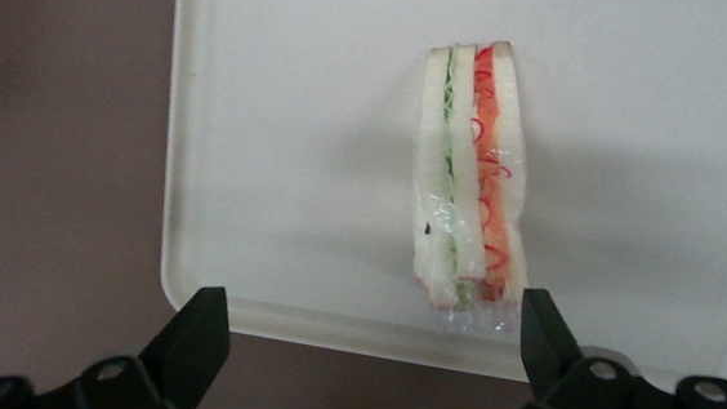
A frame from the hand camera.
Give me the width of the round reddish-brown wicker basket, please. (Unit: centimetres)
No round reddish-brown wicker basket visible.
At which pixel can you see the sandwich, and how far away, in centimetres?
469,185, 23.9 centimeters
